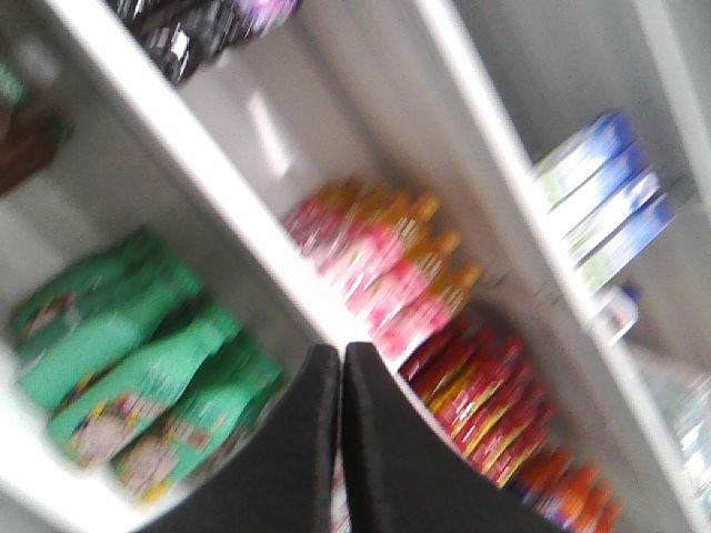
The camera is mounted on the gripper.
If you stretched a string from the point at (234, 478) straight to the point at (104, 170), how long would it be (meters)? About 0.688 meters
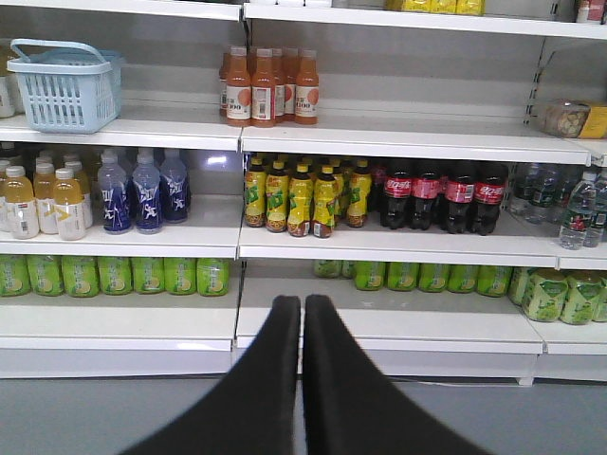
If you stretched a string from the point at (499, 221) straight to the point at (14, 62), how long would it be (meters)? About 1.389 meters
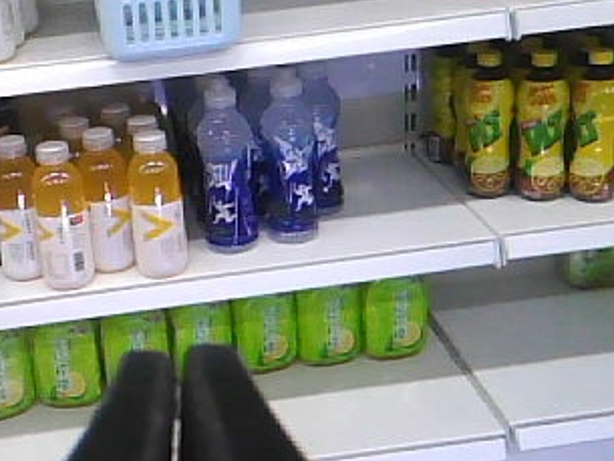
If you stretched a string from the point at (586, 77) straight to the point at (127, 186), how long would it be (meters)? About 0.617 meters
